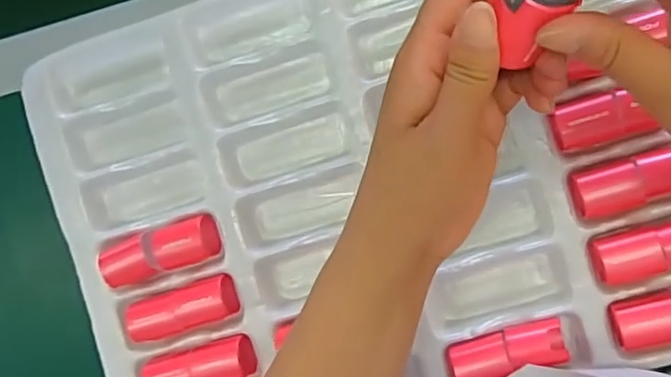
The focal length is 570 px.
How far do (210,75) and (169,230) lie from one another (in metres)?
0.110

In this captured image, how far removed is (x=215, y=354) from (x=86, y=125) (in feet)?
0.604

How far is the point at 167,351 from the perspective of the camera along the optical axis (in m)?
0.414

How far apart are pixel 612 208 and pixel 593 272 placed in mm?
43

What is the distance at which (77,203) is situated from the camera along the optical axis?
42.9 centimetres

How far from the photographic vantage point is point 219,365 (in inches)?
15.99

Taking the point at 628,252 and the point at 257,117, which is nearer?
the point at 628,252

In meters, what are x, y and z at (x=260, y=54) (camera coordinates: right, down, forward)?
(-0.049, -0.091, 0.394)

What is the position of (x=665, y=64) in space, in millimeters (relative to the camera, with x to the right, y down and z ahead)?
(124, -47, 199)

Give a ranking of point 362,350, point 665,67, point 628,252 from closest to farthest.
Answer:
point 665,67
point 362,350
point 628,252

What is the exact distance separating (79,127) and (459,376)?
31.3cm

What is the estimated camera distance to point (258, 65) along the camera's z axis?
0.396 meters

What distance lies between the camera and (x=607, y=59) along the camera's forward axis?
0.204 m

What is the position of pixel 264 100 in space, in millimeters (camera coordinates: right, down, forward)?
(-48, -62, 407)

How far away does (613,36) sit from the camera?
0.655ft

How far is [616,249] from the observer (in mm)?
332

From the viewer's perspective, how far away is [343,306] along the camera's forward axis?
0.264 m

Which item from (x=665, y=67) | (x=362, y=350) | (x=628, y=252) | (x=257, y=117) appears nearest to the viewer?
(x=665, y=67)

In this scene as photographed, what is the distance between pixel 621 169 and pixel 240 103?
10.17 inches

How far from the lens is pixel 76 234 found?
43.1 cm

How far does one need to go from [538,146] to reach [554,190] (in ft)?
0.099

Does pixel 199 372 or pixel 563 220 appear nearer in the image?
pixel 563 220

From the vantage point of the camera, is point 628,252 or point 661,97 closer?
point 661,97
